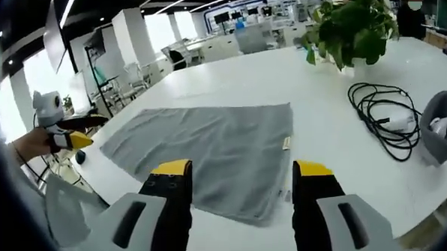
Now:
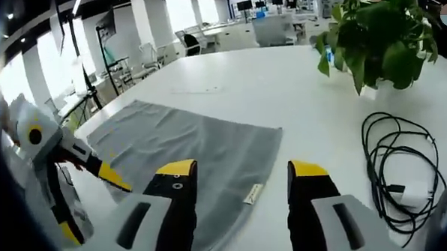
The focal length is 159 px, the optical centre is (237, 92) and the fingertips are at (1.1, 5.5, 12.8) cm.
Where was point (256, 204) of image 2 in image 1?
[292, 148]
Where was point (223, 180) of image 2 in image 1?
[261, 142]
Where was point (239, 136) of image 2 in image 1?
[261, 113]
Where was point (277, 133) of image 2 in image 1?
[288, 106]
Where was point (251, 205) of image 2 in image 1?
[289, 149]
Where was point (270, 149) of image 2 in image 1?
[288, 115]
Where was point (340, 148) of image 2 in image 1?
[335, 108]
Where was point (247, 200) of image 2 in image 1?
[285, 147]
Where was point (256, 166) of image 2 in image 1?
[282, 127]
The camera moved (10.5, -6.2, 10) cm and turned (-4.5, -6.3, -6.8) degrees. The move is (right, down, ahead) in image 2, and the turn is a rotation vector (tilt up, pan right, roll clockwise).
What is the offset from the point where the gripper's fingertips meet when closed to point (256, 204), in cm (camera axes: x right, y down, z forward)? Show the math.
In image 1: (292, 148)
Lens distortion: too large to triangulate
Depth by eye ≈ 19.7 cm
Right of the camera ≈ 2.9 cm
Down from the camera ≈ 17.3 cm
Offset = (right, down, depth) - fingertips = (2.9, 17.3, 19.7) - (1.1, 5.5, 12.8) = (1.8, 11.8, 6.9) cm
Between the fingers? no
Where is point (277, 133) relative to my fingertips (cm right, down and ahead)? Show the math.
In image 1: (288, 106)
Lens distortion: small
Corrected for the turn = (288, 106) rotated by (4.5, 6.3, 6.8) degrees = (306, 101)
Parallax in y = 101 - 133 = -32 px
Pixels from centre = 101 - 92 = 9 px
Depth = (focal length * move down - pixels from centre * move ahead) / parallax = (159 * (-6.2) - 9 * 10) / (-32) = (-985.8 - 90) / (-32) = -1075.8 / (-32) = 33.6 cm
Right of the camera ≈ 8.9 cm
Down from the camera ≈ 9.2 cm
Offset = (right, down, depth) - fingertips = (8.9, 9.2, 33.6) - (1.1, 5.5, 12.8) = (7.8, 3.7, 20.8) cm
Between the fingers? no
